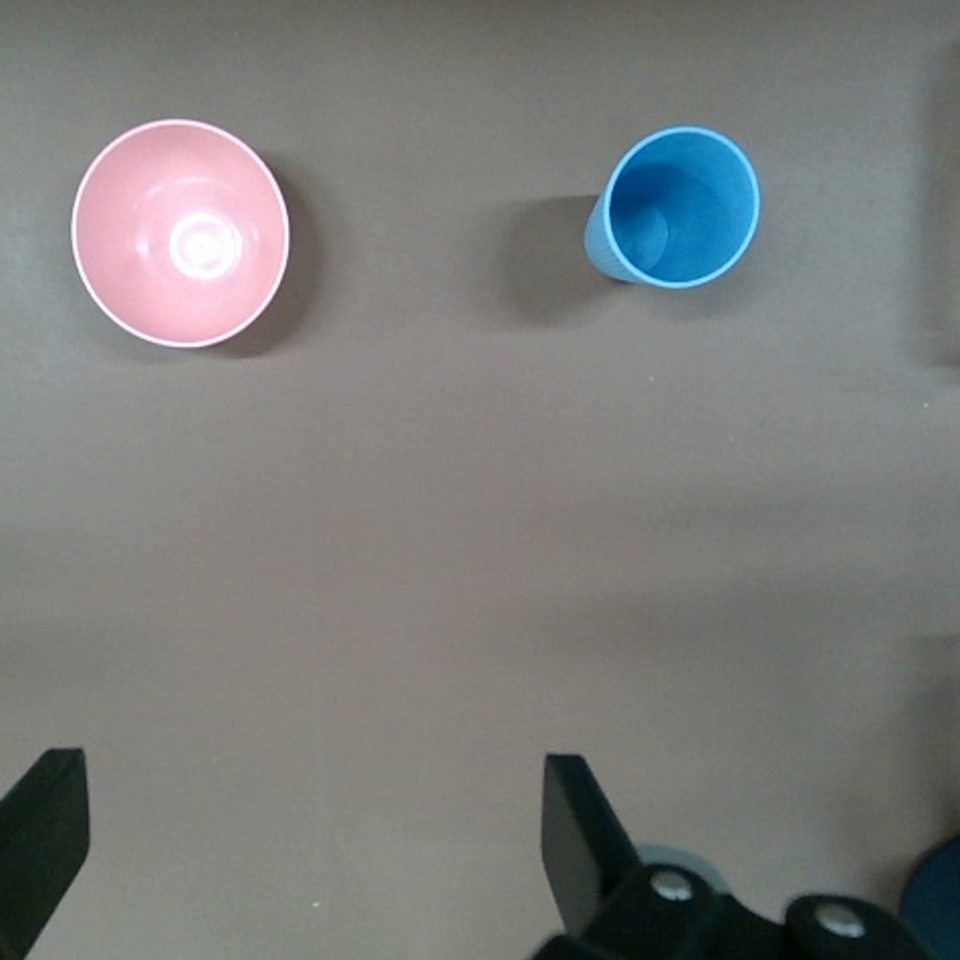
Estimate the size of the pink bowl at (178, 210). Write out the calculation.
Actual size ≈ 13.7 cm
Edge pixels: (181, 120), (181, 345)
Apparent size = 345 - 120 = 225 px
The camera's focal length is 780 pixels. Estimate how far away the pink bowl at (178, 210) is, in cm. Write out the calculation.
Distance from the camera = focal length · actual size / apparent size = 780 · 13.7 / 225 = 47.5 cm
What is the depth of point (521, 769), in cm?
58.4
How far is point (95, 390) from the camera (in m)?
0.552
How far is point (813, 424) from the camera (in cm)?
53.5
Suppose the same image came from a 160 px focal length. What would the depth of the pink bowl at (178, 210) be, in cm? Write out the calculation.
Distance from the camera = focal length · actual size / apparent size = 160 · 13.7 / 225 = 9.7 cm
